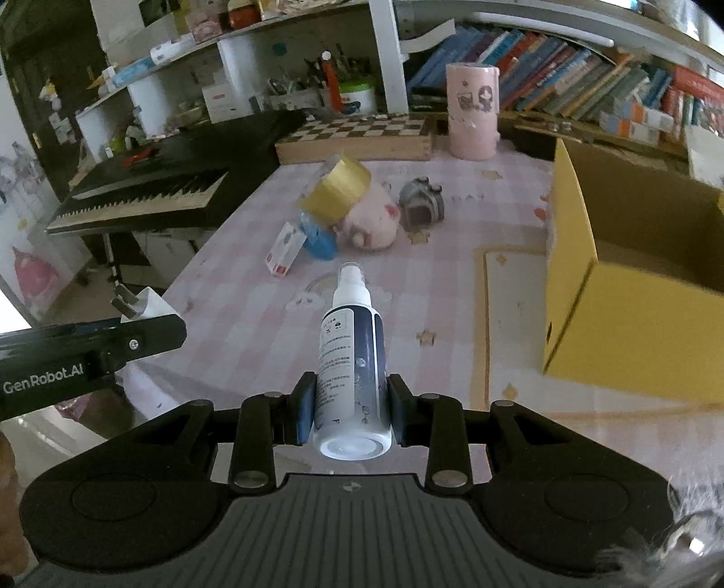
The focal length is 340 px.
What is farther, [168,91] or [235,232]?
[168,91]

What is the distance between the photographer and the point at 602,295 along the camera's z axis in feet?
0.524

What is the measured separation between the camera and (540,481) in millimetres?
50

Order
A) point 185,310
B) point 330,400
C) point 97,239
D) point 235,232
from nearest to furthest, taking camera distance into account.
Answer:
1. point 330,400
2. point 185,310
3. point 235,232
4. point 97,239

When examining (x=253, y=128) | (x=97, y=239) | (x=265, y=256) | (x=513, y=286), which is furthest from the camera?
(x=97, y=239)

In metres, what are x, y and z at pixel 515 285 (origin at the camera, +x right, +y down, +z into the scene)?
(0.163, -0.016, 0.305)

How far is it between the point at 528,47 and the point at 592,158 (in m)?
0.440

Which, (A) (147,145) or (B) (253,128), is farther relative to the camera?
(A) (147,145)

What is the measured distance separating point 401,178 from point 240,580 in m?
0.520

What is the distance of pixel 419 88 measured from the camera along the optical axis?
0.617m

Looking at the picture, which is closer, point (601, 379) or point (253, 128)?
point (601, 379)

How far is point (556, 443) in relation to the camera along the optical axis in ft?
0.211

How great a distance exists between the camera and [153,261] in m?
1.358

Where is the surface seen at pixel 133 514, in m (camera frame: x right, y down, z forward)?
(-0.037, 0.036, 0.040)

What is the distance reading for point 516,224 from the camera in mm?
373

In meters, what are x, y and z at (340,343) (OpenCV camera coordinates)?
(-0.004, 0.018, 0.142)

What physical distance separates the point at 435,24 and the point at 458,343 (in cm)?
82.1

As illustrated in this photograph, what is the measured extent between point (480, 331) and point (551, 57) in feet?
2.109

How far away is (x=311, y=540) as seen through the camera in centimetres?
4.2

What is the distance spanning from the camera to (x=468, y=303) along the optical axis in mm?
301

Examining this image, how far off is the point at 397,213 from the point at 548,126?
0.387 meters

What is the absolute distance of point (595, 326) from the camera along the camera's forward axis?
6.97 inches

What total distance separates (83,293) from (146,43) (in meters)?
1.768
